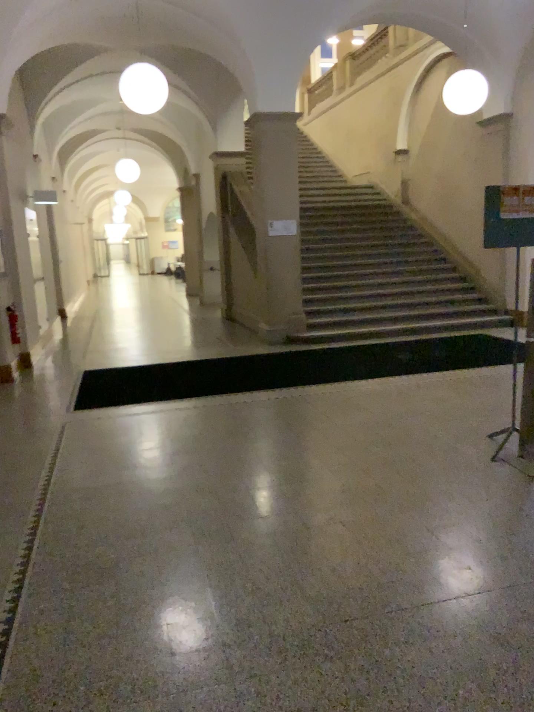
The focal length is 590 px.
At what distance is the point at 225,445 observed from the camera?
14.8 feet

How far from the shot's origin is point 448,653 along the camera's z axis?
219cm

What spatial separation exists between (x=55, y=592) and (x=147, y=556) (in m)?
0.46

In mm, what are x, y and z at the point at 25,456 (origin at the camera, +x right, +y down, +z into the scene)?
(-1798, 806, 4430)

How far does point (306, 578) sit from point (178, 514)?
0.98 meters

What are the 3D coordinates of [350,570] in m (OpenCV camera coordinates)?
(0.39, 1.03, 2.75)

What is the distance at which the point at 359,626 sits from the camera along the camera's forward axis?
2.36 meters

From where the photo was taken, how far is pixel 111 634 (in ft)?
7.77

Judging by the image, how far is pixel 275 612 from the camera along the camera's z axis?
96.9 inches

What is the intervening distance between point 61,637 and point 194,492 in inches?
54.8

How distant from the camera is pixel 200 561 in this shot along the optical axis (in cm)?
288

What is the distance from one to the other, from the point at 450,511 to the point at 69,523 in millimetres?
2125

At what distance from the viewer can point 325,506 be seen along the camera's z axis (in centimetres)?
341

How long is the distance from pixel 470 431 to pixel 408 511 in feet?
4.77

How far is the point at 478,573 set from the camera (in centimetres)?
267

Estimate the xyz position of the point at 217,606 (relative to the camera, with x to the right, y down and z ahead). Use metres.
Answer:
(-0.21, 1.09, 2.51)

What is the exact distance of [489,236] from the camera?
3.88 m
